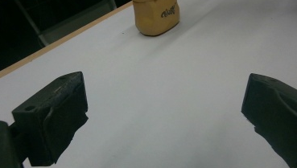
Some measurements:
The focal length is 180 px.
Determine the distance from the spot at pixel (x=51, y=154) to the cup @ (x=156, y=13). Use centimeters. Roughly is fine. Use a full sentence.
The estimated distance from the cup @ (x=156, y=13) to the spot at pixel (x=51, y=154) is 26cm.
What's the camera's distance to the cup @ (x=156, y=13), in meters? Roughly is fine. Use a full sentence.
Along the camera's viewing axis, the cup @ (x=156, y=13) is 0.29m out.
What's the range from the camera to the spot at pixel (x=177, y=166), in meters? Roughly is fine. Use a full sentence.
Looking through the camera, the spot at pixel (x=177, y=166) is about 0.14m away.
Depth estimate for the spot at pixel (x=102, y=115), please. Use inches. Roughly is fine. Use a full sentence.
The spot at pixel (x=102, y=115) is at a depth of 8in.
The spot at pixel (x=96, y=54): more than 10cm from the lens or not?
yes
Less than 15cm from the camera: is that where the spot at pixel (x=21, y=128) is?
yes
